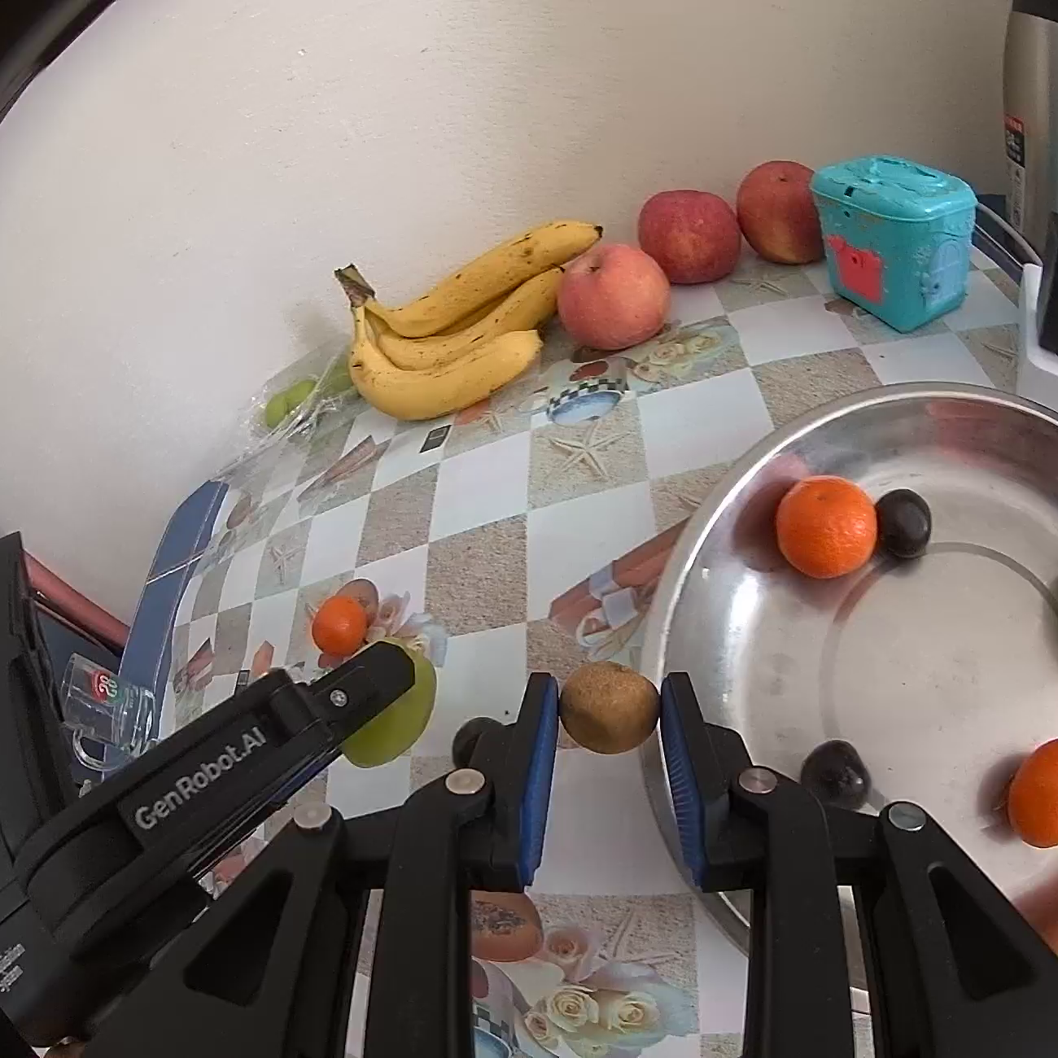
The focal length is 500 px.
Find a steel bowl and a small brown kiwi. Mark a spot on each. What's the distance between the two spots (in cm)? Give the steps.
Steel bowl: pixel (931, 402), depth ≈ 17.1 cm
Small brown kiwi: pixel (609, 707), depth ≈ 11.3 cm
Difference in the image plane ≈ 17.1 cm
Depth difference = 17.1 - 11.3 = 5.8 cm
Straight-line distance = sqrt(difference in the image plane^2 + depth difference^2) = sqrt(17.1^2 + 5.8^2) = 18.1 cm
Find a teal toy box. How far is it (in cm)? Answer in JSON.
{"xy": [895, 241], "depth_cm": 18.1}
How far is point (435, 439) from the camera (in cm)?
33.3
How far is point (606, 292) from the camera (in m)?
0.265
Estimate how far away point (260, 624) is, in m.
0.325
